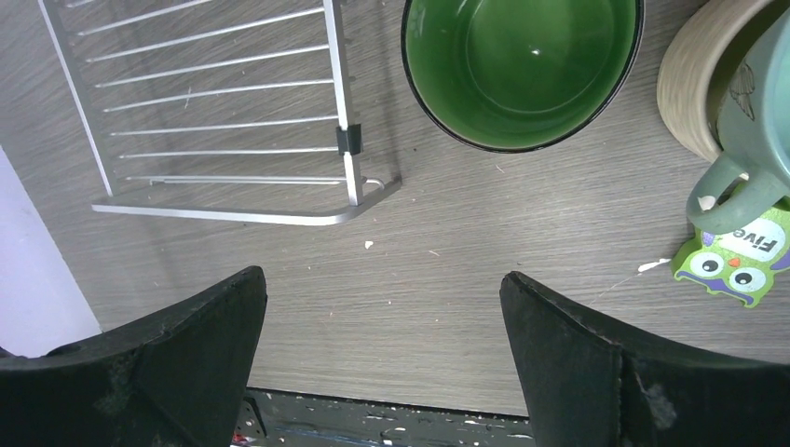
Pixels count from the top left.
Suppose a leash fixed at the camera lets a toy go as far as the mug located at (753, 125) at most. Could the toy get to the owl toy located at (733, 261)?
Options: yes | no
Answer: no
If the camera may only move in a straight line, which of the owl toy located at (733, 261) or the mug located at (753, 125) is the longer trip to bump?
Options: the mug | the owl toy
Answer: the owl toy
